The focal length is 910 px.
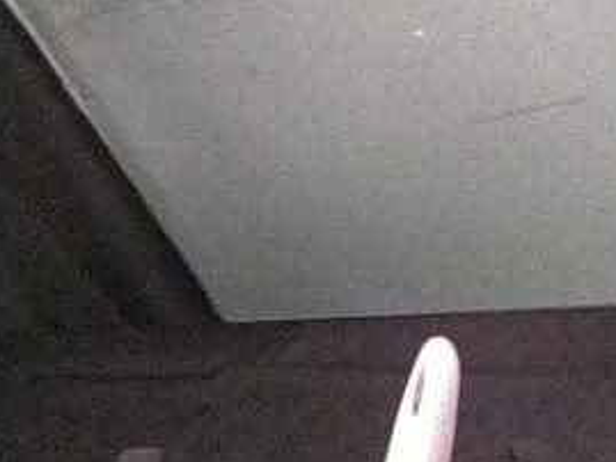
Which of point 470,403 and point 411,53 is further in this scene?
point 411,53

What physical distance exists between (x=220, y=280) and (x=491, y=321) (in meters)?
0.650

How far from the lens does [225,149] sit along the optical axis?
0.923m

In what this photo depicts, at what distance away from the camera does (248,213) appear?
3.186 ft

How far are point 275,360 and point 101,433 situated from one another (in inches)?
4.65

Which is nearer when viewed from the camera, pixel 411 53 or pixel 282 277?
pixel 411 53

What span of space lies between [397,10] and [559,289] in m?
0.306

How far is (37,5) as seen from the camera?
36.11 inches

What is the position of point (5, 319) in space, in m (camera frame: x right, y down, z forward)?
(-0.335, 0.097, 0.998)

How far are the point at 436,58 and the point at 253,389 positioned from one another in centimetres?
36.0

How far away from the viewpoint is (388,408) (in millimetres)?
438

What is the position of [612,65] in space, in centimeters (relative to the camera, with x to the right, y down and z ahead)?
(22.9, -12.6, 67.9)

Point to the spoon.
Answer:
(424, 415)

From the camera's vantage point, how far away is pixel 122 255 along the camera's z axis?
101.3 cm

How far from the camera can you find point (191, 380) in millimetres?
537

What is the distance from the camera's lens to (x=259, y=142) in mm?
895

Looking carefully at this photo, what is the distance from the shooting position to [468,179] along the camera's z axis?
808 millimetres
